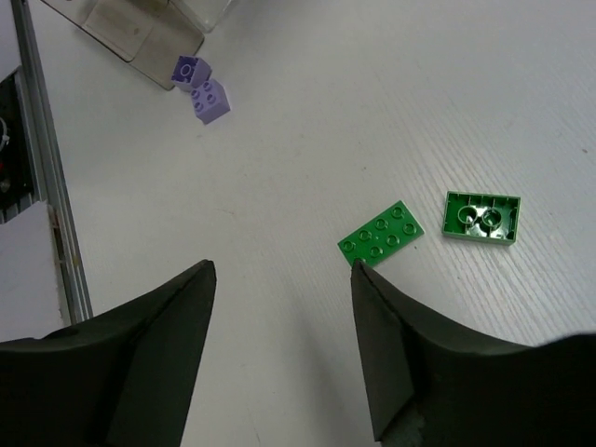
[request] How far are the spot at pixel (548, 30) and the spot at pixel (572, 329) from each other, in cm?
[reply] The estimated distance from the spot at pixel (572, 329) to the spot at pixel (548, 30) is 22.3 cm.
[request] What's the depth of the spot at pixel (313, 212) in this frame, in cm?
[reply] Along the camera's viewing axis, the spot at pixel (313, 212) is 32.9 cm out.
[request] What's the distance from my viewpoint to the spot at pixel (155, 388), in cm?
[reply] The spot at pixel (155, 388) has a depth from the camera of 8.7 cm.
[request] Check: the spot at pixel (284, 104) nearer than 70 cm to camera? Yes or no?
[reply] Yes.
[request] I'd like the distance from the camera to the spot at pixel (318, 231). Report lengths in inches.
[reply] Along the camera's viewing axis, the spot at pixel (318, 231) is 12.8 in out.
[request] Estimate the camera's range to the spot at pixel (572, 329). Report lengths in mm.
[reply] Measured from the camera, the spot at pixel (572, 329) is 243 mm away.
